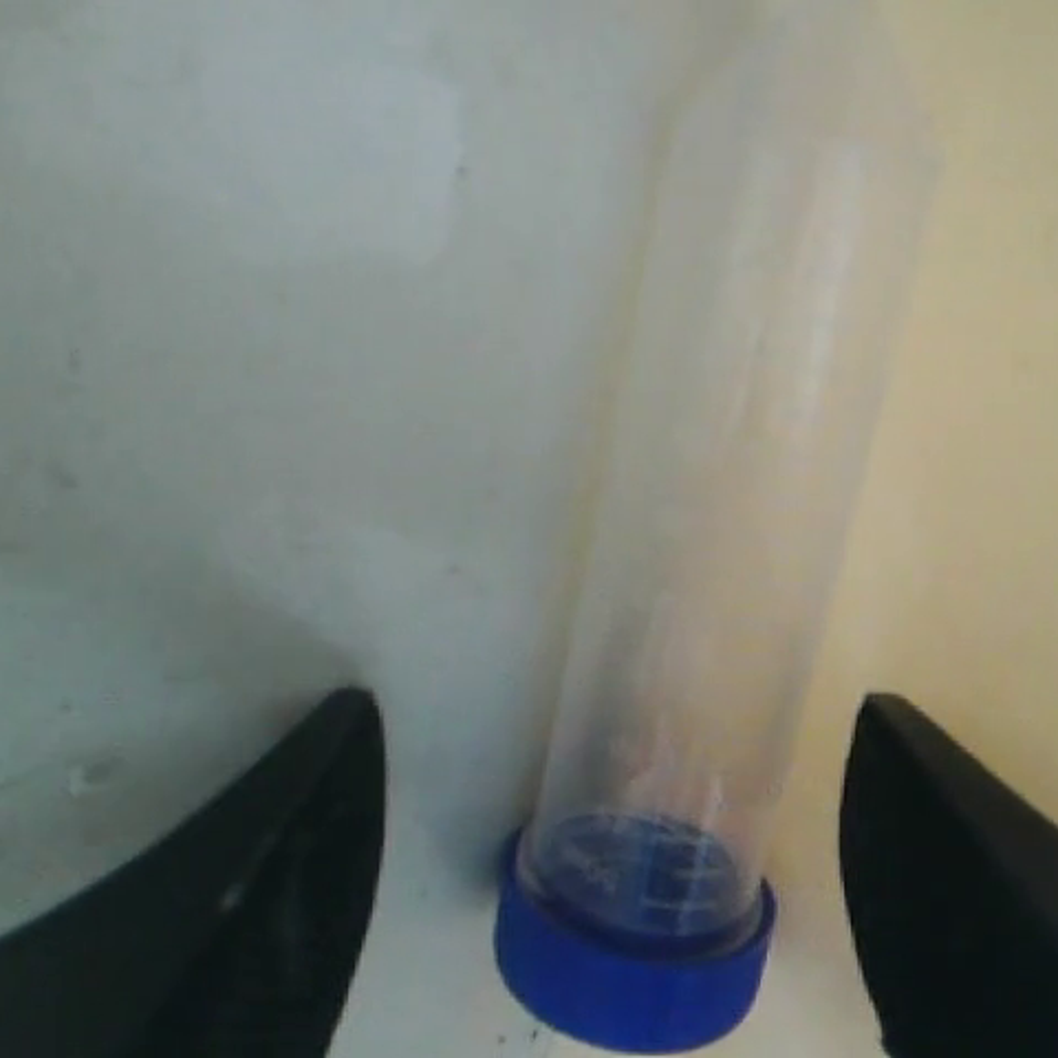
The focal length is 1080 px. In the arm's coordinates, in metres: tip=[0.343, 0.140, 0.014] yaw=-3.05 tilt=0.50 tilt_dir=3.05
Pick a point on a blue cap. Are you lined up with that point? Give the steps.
Blue cap: at (618, 997)
Going straight down, the gripper lands at: (551, 683)
Error right in the picture ≈ -0.003 m
Error up in the picture ≈ -0.026 m
Picture right, in the arm's axes = (cos(yaw), sin(yaw)) = (cos(-3.05), sin(-3.05)) = (-0.996, -0.091)
Picture up, in the arm's axes = (-sin(yaw), cos(yaw)) = (0.091, -0.996)
Move = error right × picture right + error up × picture up = -0.003 × (-0.996, -0.091) + (-0.026) × (0.091, -0.996) = (0.001, 0.026) m
Target = tip + move = (0.343, 0.140) + (0.001, 0.026) = (0.344, 0.166) m
Distance to move = √(0.001² + 0.026²) = 0.026 m
Lined up (within 0.02 m)? 0.026 ≥ 0.02, so no
